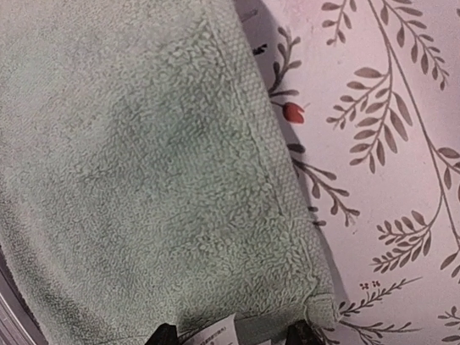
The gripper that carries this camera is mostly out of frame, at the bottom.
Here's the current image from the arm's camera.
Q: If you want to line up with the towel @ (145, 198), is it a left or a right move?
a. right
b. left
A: b
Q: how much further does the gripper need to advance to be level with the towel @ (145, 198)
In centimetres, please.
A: 2.4 centimetres
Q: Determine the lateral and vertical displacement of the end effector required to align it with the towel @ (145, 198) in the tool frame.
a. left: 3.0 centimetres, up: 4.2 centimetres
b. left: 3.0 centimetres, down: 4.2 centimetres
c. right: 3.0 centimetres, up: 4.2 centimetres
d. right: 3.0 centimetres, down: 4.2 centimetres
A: a
